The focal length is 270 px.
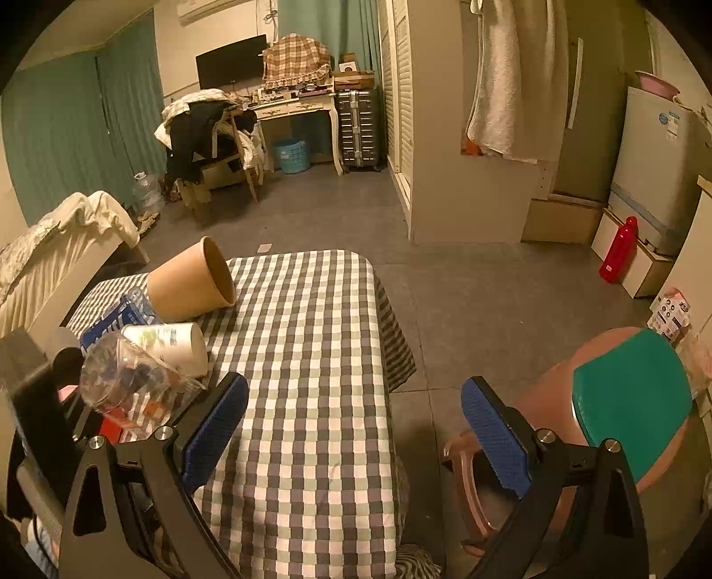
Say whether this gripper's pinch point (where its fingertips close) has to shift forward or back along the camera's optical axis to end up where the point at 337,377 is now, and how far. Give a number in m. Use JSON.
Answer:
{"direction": "forward", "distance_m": 0.118}

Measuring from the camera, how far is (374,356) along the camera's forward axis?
262 millimetres

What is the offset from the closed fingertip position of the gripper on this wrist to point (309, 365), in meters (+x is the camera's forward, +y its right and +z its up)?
(0.129, -0.045, -0.028)

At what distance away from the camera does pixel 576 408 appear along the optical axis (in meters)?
0.232

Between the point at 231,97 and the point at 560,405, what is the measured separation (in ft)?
7.362

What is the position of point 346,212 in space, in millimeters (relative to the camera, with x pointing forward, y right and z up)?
(1635, -51, 531)

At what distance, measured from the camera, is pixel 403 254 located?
1.278 m

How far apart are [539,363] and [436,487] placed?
55.3 cm

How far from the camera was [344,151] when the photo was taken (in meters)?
2.041

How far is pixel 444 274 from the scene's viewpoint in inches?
45.52

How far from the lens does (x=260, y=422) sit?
0.215 metres

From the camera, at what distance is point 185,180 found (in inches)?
56.50

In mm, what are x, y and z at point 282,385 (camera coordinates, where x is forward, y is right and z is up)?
(243, -67, -81)

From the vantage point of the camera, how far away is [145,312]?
254mm

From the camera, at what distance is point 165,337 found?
21.6cm

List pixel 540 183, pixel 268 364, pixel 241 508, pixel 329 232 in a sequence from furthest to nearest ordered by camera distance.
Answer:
pixel 329 232, pixel 540 183, pixel 268 364, pixel 241 508

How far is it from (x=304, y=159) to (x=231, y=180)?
0.689 m

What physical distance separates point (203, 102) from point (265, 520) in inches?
74.31

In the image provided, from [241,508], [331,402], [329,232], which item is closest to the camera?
[241,508]

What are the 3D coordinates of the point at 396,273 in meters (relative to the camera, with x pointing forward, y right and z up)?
(1.184, 0.182, 0.111)

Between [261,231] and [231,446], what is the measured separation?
1.521 meters

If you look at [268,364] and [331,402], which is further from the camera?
[268,364]

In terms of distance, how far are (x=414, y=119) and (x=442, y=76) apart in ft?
0.747

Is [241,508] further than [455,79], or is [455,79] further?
[455,79]

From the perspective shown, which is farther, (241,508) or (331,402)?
(331,402)

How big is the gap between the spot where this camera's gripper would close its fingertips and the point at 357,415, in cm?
10.8

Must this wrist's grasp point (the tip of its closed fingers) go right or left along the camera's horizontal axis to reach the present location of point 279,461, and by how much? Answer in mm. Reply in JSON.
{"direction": "left", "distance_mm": 62}
